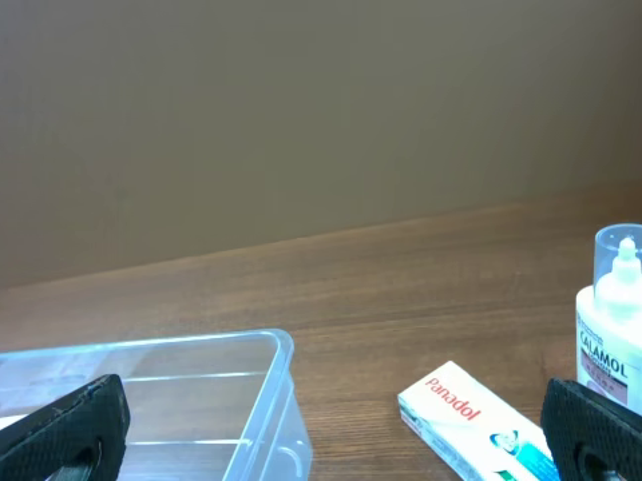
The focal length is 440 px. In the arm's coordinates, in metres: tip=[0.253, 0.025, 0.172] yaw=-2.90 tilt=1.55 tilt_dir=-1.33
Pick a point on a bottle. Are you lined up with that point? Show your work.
Bottle: at (631, 345)
Where the gripper would land if it went straight down: below the picture
Gap right in the picture ≈ 0.122 m
Gap up in the picture ≈ 0.098 m
Picture right, in the arm's axes = (cos(yaw), sin(yaw)) = (cos(-2.90), sin(-2.90)) = (-0.971, -0.239)
Picture up, in the arm's axes = (-sin(yaw), cos(yaw)) = (0.239, -0.971)
Move = gap right * picture right + gap up * picture up = 0.122 * (-0.971, -0.239) + 0.098 * (0.239, -0.971) = (-0.095, -0.124) m
New position = tip + move = (0.253, 0.025) + (-0.095, -0.124) = (0.158, -0.099) m
Length of the move = sqrt((-0.095)^2 + (-0.124)^2) = 0.156 m
Lined up (within 0.02 m)? 0.156 >= 0.02, so no
